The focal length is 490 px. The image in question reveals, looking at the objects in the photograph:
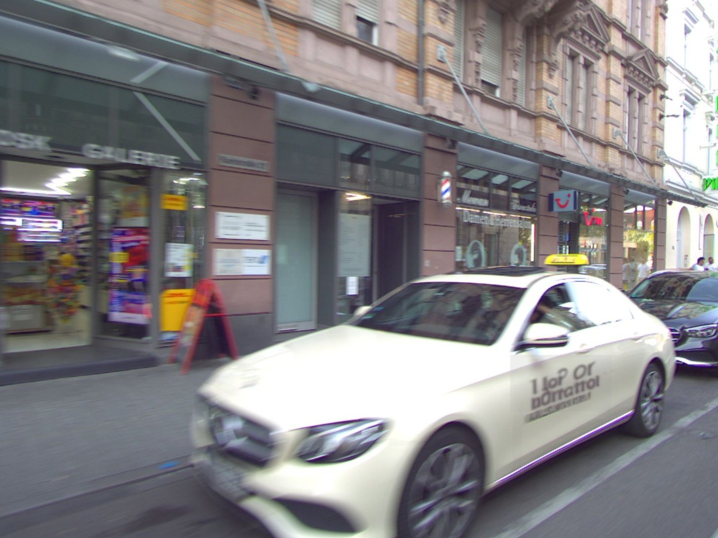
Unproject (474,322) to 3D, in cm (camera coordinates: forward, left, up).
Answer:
(479, -111, -49)

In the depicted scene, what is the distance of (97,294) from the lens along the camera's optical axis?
22.0 ft

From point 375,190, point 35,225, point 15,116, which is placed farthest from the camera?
point 35,225

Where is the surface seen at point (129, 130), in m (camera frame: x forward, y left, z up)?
(6.00, 2.80, 1.64)

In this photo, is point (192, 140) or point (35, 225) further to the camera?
point (35, 225)

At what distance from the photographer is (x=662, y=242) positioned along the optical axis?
1825cm

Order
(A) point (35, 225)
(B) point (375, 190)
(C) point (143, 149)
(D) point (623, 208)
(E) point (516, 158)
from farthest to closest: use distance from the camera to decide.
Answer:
1. (D) point (623, 208)
2. (A) point (35, 225)
3. (E) point (516, 158)
4. (B) point (375, 190)
5. (C) point (143, 149)

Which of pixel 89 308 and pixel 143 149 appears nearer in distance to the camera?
pixel 143 149

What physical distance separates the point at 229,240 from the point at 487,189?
648cm

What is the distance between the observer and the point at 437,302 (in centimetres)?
497

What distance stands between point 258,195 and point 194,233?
3.43 ft

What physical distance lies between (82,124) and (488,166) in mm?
8119

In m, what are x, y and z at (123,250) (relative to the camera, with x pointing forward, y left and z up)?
(6.60, 3.16, 0.24)

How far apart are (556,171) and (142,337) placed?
10671mm

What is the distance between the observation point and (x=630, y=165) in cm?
1676

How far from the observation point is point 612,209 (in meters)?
15.4

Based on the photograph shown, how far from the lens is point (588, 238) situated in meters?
14.9

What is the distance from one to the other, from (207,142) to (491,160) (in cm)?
670

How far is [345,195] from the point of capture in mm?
8539

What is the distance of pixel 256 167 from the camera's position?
7.10 metres

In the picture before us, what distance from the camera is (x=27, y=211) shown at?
1255 centimetres

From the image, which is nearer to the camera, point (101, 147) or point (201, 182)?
point (101, 147)

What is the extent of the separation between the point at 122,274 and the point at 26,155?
1.81 meters
